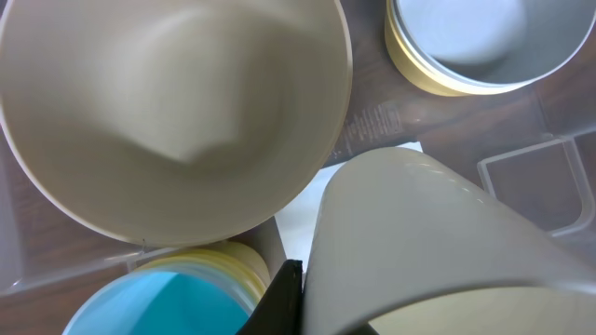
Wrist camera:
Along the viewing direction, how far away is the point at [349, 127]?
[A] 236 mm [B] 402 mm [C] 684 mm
A

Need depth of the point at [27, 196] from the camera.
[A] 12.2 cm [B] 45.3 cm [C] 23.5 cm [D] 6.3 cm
C

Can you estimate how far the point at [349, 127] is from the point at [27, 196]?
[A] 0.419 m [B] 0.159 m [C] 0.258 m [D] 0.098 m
C

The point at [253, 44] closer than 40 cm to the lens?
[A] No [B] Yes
B

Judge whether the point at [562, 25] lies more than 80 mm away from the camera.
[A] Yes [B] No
A

